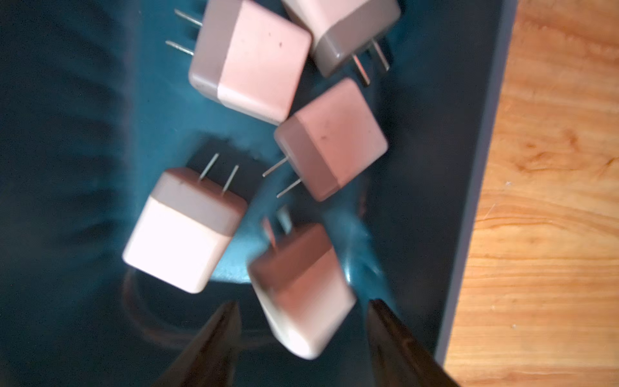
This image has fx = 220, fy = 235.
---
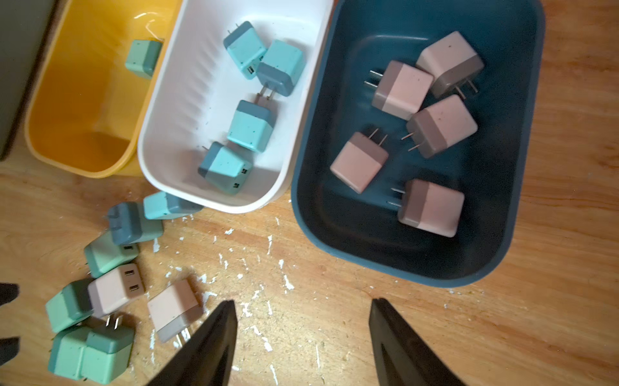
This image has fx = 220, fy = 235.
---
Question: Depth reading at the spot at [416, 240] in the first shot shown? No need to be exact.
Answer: Estimated at 97 mm.

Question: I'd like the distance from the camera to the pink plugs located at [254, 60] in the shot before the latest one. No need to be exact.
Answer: Looks like 95 mm.

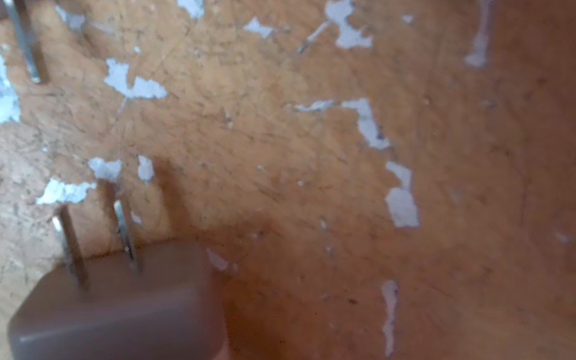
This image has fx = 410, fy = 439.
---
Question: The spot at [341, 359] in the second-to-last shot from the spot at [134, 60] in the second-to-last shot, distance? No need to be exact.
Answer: They're about 416 mm apart.

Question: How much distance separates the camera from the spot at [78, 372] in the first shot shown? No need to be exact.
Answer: Somewhere near 96 mm.

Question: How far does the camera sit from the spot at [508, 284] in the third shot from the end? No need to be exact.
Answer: Roughly 168 mm.

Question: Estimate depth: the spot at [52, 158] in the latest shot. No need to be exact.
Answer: Somewhere near 85 mm.

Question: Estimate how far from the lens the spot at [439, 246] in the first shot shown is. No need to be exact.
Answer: I'd say 86 mm.

